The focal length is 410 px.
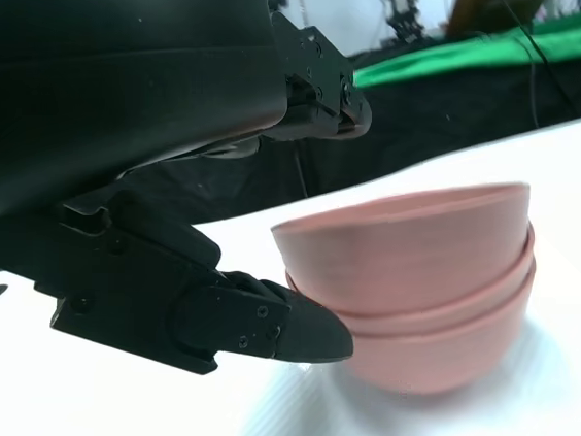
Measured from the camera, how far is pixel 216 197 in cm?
77.1

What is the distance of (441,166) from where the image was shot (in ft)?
1.649

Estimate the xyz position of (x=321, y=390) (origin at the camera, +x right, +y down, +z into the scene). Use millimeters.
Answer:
(17, 90, 212)

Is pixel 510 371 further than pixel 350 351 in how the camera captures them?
Yes

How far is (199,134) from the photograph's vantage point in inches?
3.12

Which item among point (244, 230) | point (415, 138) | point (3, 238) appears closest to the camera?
point (3, 238)

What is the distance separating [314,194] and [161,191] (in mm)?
287

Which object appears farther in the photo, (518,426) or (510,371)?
(510,371)

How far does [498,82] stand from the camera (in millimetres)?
760

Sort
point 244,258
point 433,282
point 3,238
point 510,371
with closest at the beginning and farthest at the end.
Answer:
point 3,238 → point 433,282 → point 510,371 → point 244,258

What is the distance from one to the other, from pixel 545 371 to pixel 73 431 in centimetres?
25.3

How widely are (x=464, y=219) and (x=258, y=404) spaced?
14.6 cm

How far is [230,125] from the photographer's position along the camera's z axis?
0.278 feet

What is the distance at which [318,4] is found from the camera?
1.687 metres

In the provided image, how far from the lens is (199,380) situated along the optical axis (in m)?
0.246

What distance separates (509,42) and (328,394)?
813 mm

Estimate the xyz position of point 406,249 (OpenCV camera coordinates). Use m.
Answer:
(0.041, 0.011, 0.143)

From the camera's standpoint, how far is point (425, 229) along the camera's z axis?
138 millimetres

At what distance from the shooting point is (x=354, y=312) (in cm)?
16.6

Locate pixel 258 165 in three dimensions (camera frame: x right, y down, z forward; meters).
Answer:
(-0.059, -0.096, 0.751)

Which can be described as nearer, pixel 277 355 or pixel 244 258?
pixel 277 355

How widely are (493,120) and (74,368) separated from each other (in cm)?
78.1

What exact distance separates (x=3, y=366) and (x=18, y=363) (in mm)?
12
